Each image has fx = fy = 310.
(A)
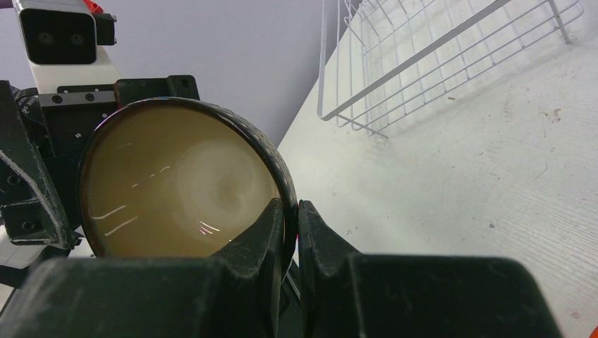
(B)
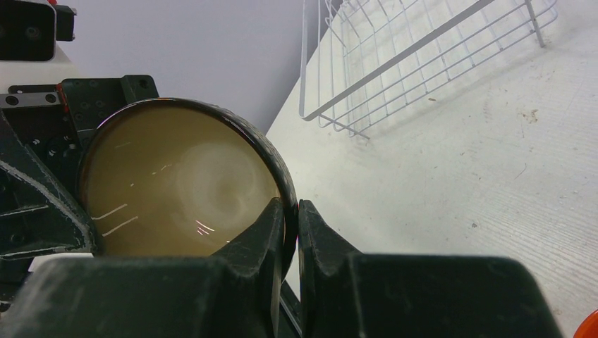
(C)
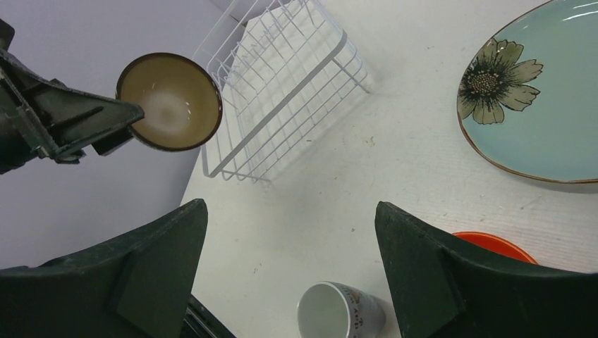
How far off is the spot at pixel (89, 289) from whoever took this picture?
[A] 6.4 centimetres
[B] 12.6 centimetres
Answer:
A
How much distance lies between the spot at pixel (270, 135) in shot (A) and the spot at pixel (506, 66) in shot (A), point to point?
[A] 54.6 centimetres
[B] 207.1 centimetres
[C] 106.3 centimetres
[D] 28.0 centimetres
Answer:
A
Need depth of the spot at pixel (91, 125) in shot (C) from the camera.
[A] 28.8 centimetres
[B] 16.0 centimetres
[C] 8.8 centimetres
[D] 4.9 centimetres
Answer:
A
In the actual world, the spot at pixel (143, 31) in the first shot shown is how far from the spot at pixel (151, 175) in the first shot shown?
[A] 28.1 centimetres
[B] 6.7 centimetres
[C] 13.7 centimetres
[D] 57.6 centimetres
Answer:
D
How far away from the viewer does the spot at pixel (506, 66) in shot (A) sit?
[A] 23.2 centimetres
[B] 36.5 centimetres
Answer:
B
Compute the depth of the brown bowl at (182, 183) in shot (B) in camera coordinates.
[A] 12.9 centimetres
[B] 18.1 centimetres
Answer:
B
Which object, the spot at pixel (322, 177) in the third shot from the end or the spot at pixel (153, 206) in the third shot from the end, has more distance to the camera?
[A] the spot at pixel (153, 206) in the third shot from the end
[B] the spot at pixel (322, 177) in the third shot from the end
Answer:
B
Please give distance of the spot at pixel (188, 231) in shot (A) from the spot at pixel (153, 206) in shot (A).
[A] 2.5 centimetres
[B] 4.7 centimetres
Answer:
A
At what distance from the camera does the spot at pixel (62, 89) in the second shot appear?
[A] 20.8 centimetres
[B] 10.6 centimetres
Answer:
A
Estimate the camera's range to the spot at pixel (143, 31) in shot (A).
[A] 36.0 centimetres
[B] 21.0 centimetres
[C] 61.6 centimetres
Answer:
C
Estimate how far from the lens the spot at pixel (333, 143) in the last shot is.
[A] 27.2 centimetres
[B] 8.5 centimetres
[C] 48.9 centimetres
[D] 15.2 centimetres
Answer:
C
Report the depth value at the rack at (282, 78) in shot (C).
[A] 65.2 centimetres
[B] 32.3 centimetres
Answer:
A
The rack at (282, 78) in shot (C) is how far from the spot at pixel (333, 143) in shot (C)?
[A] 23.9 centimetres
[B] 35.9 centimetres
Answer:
A
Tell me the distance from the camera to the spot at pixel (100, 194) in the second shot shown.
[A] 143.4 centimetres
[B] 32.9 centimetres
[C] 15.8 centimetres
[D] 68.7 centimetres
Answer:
C
